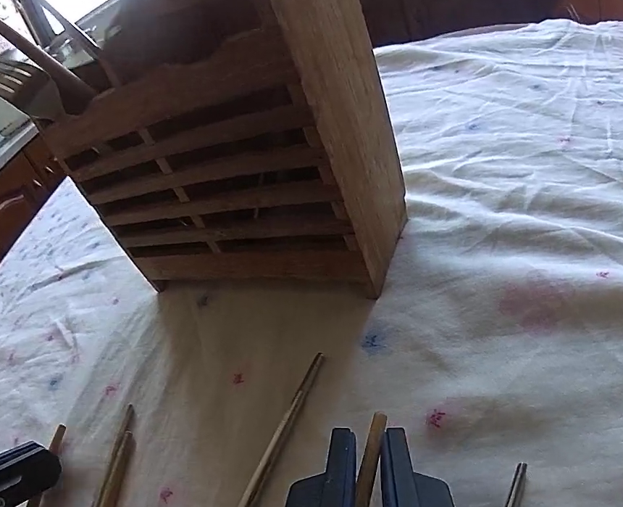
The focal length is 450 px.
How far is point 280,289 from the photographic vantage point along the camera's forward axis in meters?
0.21

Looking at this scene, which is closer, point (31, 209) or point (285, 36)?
point (285, 36)

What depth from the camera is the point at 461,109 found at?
0.961 feet

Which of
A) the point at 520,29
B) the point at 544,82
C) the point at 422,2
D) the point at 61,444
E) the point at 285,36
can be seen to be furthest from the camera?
the point at 422,2

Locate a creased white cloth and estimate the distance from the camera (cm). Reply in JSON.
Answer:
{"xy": [607, 235], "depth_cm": 16.5}

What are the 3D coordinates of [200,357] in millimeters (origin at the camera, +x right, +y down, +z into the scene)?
(-52, 46, 196)

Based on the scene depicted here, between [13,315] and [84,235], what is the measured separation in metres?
0.10

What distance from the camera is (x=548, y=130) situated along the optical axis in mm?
241

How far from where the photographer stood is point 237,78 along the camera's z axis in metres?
0.14

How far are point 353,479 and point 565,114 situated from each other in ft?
0.87

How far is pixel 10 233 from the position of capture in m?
1.04

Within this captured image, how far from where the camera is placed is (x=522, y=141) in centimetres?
23.9

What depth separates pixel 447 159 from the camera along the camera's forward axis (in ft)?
0.81

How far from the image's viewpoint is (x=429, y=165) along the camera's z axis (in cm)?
25.0

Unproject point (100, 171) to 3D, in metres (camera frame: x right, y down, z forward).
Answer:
(-0.100, -0.042, 0.194)

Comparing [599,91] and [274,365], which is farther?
[599,91]

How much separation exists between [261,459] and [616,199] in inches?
7.76

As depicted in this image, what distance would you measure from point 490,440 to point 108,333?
0.690ft
